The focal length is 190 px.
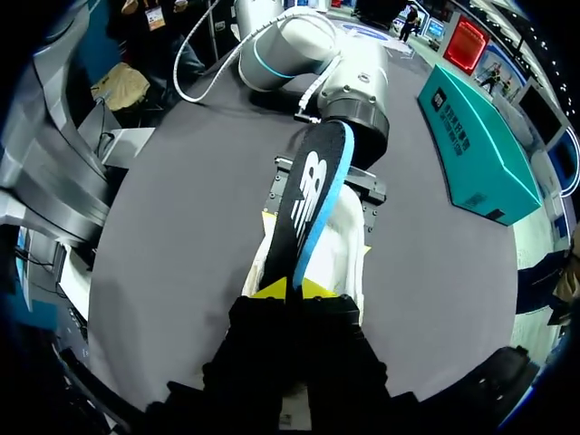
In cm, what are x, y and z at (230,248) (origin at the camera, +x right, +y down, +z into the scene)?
(-7.9, 5.0, 22.7)

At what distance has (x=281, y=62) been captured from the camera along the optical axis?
0.219m

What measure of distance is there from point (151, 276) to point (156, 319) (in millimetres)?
61

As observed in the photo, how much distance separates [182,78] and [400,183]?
4.817ft

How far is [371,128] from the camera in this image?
0.137 meters

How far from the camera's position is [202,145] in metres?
0.290

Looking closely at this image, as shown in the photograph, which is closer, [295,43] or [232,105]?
[295,43]

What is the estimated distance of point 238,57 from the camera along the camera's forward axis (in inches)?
17.72

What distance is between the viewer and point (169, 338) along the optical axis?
16.8 cm

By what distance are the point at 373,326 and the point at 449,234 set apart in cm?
20.7

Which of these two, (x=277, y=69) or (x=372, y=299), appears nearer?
(x=372, y=299)

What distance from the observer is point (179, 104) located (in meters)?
0.339

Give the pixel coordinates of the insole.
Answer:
(308, 194)

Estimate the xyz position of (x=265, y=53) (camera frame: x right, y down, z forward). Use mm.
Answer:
(-41, -223, 209)

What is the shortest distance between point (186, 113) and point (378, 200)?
1.300 ft

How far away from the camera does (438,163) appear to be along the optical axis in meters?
0.316

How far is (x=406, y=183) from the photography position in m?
0.286
